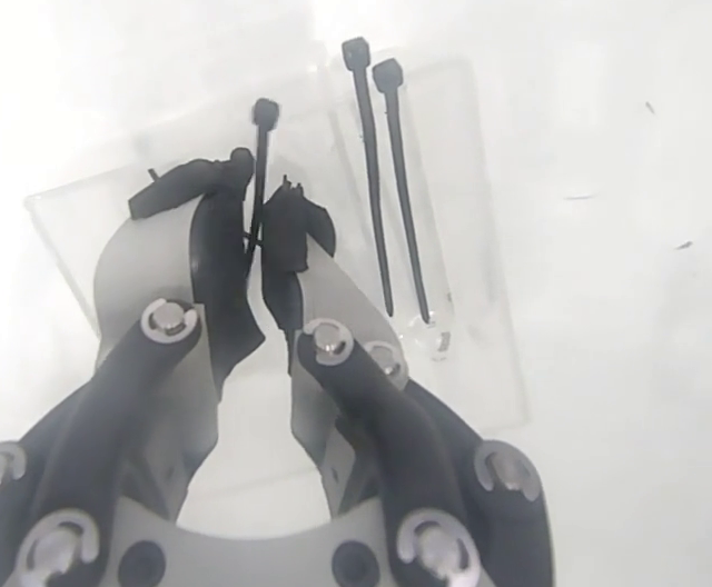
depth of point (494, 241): 163 mm
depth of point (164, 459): 82 mm
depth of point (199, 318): 90 mm
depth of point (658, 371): 199 mm
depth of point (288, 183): 138 mm
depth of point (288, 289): 110 mm
